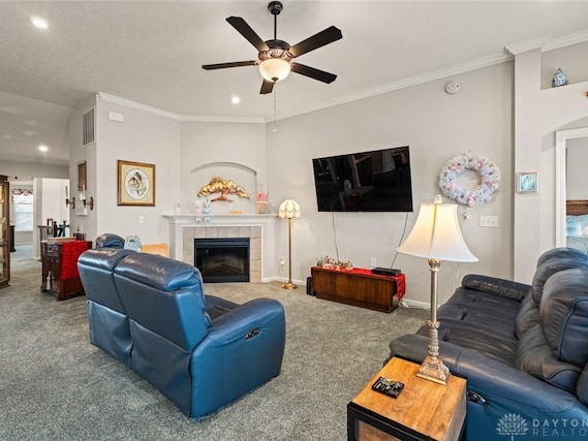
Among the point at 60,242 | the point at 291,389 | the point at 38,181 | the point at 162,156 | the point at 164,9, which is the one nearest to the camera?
the point at 291,389

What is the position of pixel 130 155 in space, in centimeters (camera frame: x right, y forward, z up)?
(-263, 476, 105)

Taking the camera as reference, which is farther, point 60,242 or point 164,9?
point 60,242

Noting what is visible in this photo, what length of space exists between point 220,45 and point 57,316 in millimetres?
3654

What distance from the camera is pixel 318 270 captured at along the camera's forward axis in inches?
174

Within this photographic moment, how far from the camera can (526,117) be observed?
3321 millimetres

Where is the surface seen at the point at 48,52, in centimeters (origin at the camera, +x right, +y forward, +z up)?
(-270, 322, 185)

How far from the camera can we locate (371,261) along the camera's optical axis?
4.47 meters

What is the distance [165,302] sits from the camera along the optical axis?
5.39 ft

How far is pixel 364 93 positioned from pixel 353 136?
61cm

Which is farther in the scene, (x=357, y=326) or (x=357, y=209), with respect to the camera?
(x=357, y=209)

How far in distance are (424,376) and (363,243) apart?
3.29 m

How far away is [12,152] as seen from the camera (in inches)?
296

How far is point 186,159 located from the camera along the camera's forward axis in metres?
5.45

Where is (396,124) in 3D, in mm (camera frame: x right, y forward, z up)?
(1392, 4230, 1319)

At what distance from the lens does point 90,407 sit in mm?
1903

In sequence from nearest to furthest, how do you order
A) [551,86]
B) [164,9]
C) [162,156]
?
1. [164,9]
2. [551,86]
3. [162,156]

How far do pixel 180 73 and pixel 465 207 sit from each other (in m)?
3.89

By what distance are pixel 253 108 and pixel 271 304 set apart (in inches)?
152

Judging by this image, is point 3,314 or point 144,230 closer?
point 3,314

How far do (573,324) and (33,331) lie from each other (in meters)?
4.32

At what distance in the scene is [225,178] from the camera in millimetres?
5624

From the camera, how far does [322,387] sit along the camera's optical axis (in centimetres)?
218
